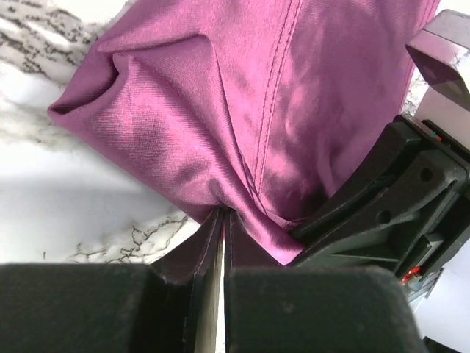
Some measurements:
The distance separating the cloth at [245, 106] from the fingertips is 5.8 centimeters.
